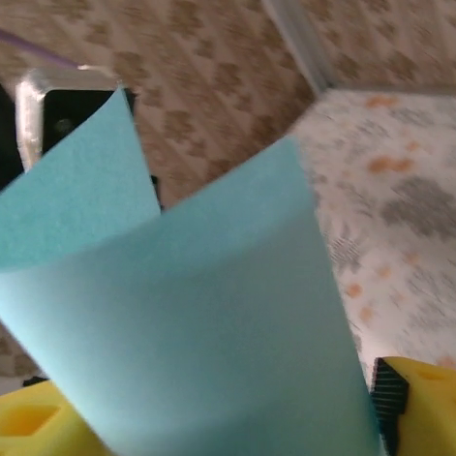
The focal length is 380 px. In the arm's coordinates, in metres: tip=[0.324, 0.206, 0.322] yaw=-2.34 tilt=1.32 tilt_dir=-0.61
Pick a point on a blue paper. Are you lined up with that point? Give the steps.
Blue paper: at (188, 326)
Spot straight below the gripper: below the picture
Error right in the picture ≈ 0.015 m
Error up in the picture ≈ -0.015 m (measured in the arm's xy plane; from this camera angle, the point appears above the landing spot)
Picture right, in the arm's axes = (cos(yaw), sin(yaw)) = (cos(-2.34), sin(-2.34)) = (-0.696, -0.718)
Picture up, in the arm's axes = (-sin(yaw), cos(yaw)) = (0.718, -0.696)
Move = error right * picture right + error up * picture up = 0.015 * (-0.696, -0.718) + (-0.015) * (0.718, -0.696) = (-0.021, 0.000) m
Target = tip + move = (0.324, 0.206) + (-0.021, 0.000) = (0.303, 0.206) m
Distance to move = sqrt((-0.021)^2 + 0.000^2) = 0.021 m
Lined up (within 0.02 m)? 0.021 >= 0.02, so no
